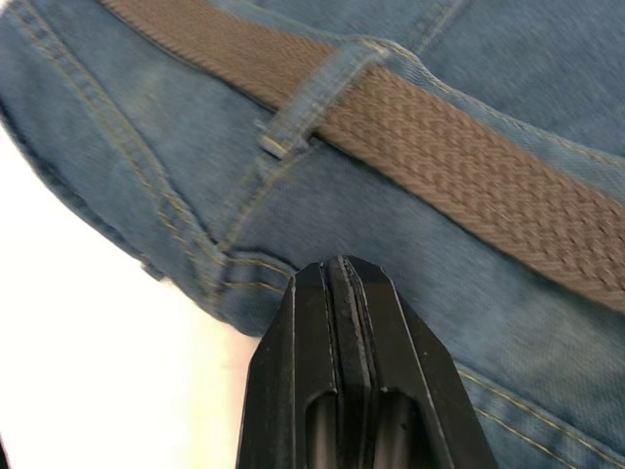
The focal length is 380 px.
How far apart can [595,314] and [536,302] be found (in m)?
0.01

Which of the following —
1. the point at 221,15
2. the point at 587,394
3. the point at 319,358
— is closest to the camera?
the point at 319,358

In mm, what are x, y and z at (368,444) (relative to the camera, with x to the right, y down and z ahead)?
(9, 34, 61)

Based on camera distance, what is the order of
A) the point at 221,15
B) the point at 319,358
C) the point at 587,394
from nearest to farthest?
the point at 319,358, the point at 587,394, the point at 221,15

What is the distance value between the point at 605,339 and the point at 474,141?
0.06 meters

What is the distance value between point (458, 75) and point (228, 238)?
0.257 ft

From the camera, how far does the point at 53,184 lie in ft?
0.47

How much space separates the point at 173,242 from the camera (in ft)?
0.38

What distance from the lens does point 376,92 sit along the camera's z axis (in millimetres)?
101

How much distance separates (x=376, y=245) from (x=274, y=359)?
0.143 feet

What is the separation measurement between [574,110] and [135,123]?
5.32 inches

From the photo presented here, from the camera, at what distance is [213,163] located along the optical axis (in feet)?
0.37

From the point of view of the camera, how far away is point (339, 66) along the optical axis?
0.10 metres

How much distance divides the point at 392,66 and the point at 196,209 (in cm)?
6.7

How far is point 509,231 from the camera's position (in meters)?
0.09

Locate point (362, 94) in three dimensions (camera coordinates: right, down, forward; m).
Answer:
(0.013, -0.036, 0.101)

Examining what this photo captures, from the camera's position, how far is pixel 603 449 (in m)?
0.08

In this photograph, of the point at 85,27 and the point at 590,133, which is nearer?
the point at 590,133

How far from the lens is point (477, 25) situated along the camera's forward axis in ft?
0.36

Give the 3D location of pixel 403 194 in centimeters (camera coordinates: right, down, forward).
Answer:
(2.3, -0.9, 9.6)

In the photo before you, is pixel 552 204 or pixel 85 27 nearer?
pixel 552 204

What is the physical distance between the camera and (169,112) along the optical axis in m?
0.13

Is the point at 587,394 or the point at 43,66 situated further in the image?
the point at 43,66
